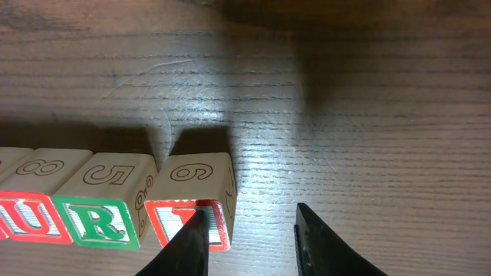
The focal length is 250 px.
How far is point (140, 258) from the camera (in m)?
0.16
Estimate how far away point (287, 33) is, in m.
0.09
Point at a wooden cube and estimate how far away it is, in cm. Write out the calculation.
Position in the image: (31, 223)
Opposite edges: (42, 241), (47, 149)
Size in the image = √((47 − 42)² + (241 − 149)²) = 92 px
True size ≈ 4.2 cm
Distance from the camera = focal length × true size ÷ size in the image = 250 × 4.2 ÷ 92 = 11.4 cm
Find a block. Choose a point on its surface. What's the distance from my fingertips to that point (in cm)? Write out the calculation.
Where the fingertips would meet: pixel (242, 228), depth ≈ 9.5 cm
Block: pixel (100, 199), depth ≈ 9.5 cm
Ahead = object depth − fingertip depth = 9.5 − 9.5 = 0.0 cm
Right of the fingertips ≈ -5.4 cm
Down from the fingertips ≈ -1.1 cm
Total distance = √(ahead² + right² + down²) = √(0.0² + (-5.4)² + (-1.1)²) = 5.5 cm
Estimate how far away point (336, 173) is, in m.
0.12
